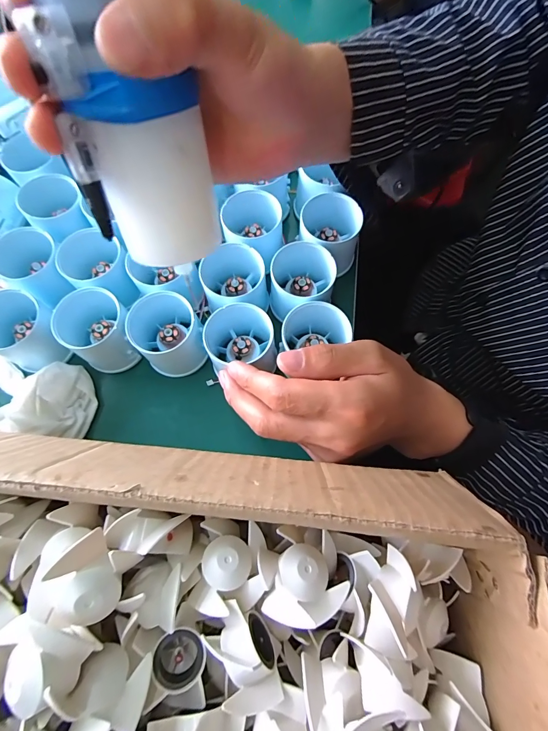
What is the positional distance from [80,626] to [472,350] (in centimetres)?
45.5

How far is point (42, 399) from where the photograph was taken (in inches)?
10.39

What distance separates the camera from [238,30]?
0.445 feet

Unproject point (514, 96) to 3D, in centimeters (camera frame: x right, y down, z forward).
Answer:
(18.7, -20.9, 27.1)

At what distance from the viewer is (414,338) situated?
50.0cm

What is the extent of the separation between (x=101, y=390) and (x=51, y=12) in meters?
0.235

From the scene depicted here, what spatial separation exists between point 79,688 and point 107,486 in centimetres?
8.2

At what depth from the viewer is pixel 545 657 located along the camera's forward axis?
0.138 m

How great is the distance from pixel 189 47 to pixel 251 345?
7.20 inches

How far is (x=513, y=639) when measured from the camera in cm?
15.6

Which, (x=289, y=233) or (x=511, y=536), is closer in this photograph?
(x=511, y=536)

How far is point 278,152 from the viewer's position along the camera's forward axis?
0.203 meters

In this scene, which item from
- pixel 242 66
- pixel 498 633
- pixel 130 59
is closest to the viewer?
pixel 130 59

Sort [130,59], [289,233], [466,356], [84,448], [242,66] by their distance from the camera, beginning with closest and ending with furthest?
[130,59] < [242,66] < [84,448] < [289,233] < [466,356]

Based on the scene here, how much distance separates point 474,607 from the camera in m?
0.185

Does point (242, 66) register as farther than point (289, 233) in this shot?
No

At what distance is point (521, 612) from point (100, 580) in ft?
0.588

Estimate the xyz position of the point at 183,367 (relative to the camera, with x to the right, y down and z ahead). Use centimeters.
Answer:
(-7.7, 0.1, 29.5)

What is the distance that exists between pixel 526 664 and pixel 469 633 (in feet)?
0.138

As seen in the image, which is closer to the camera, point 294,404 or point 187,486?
point 187,486

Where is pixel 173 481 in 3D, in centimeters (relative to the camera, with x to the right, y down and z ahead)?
(-4.6, 5.4, 16.2)

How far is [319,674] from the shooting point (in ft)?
0.528

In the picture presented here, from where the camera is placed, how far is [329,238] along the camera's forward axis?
1.006 feet
